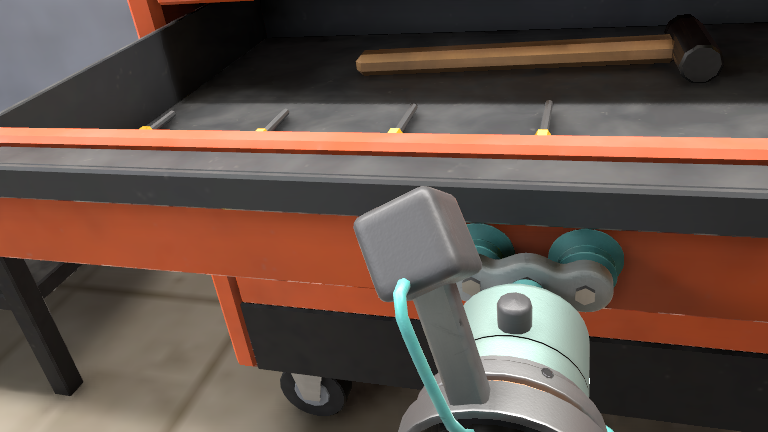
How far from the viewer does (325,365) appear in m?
0.794

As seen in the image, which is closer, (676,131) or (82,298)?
(676,131)

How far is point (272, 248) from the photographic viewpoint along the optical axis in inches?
13.37

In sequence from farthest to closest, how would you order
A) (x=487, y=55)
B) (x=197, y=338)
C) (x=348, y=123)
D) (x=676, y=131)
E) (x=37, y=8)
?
(x=37, y=8) > (x=197, y=338) > (x=487, y=55) > (x=348, y=123) > (x=676, y=131)

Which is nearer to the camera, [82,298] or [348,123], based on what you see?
[348,123]

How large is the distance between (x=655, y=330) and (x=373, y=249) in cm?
54.9

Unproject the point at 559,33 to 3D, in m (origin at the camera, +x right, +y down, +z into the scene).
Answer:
(0.179, -0.186, 0.655)

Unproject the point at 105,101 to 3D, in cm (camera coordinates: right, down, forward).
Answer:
(-22.0, -9.0, 50.8)

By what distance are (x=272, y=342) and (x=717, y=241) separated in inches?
24.18

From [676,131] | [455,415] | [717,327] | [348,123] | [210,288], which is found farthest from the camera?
[210,288]

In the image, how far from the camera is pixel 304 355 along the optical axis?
79.5cm

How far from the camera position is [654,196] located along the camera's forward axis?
0.792 ft

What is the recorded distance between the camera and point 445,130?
1.582 ft

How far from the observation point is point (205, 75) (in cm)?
64.1

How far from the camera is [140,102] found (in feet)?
1.799

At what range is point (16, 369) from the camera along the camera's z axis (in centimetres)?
110.0

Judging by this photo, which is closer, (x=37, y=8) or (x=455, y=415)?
(x=455, y=415)

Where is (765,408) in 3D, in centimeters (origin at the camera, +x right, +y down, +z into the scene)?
(38.5, 19.4, 65.0)

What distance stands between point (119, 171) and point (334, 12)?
468mm

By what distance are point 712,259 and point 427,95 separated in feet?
1.035

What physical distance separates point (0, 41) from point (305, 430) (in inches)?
48.51

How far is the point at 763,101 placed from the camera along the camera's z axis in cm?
46.5

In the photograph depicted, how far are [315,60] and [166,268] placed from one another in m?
0.357
